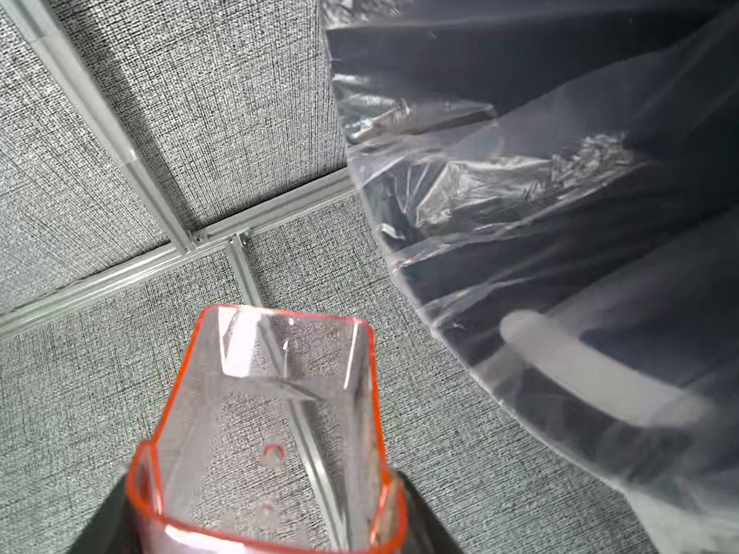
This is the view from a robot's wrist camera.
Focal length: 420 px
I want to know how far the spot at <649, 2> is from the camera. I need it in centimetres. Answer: 22.5 cm or so.
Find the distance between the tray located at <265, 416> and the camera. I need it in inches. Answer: Somewhere near 4.7 in.
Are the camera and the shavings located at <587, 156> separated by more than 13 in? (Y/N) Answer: N
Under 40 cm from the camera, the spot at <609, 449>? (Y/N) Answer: Y
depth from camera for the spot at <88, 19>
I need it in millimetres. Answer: 364 mm from the camera.
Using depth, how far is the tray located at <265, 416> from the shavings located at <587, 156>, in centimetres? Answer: About 18.7 cm, straight-line.
